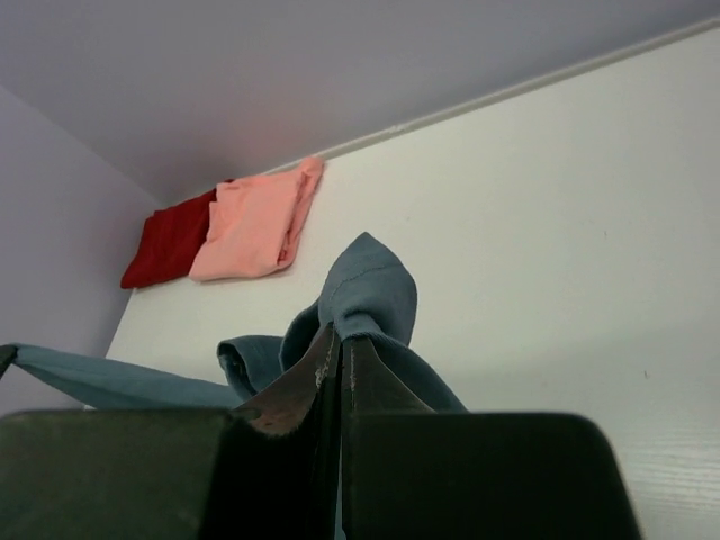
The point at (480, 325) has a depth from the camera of 52.1cm.
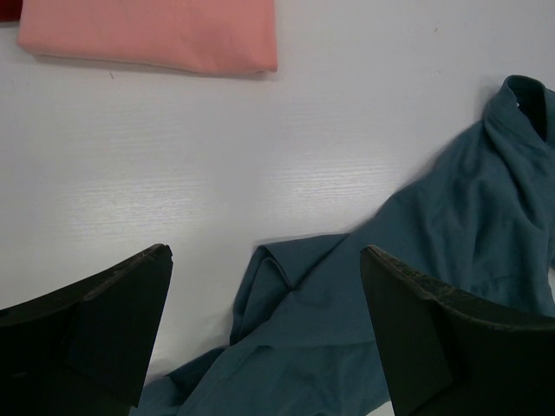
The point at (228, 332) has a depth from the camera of 33.3cm.
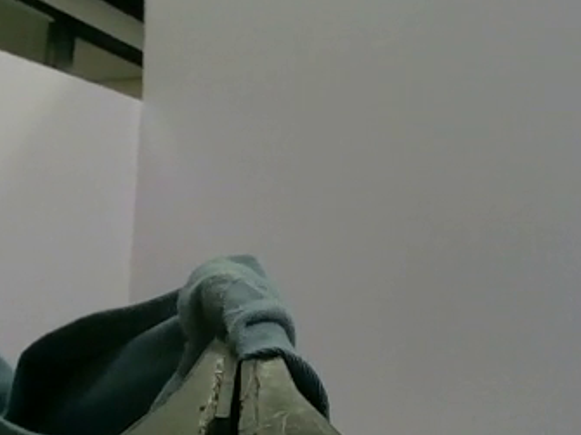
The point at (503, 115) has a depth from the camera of 104.4cm.
